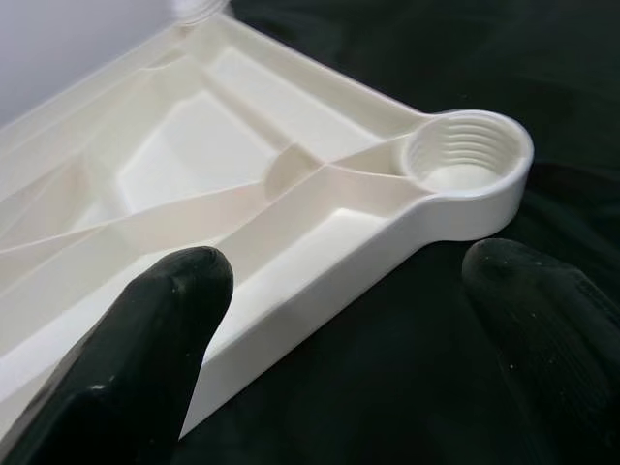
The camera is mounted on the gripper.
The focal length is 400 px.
[INFO] distance camera to the surface at (84,163) (millimetres): 304
[INFO] camera range to the surface at (538,354) (millimetres): 71
[INFO] dist the surface at (148,375) to the surface at (84,163) (millimetres): 296
[INFO] straight-line distance the surface at (294,100) to the surface at (562,319) (millimetres): 256
[INFO] the surface at (47,274) distance from the surface at (538,354) (millimetres): 258
[INFO] viewer distance to the surface at (148,375) (millimetres): 61
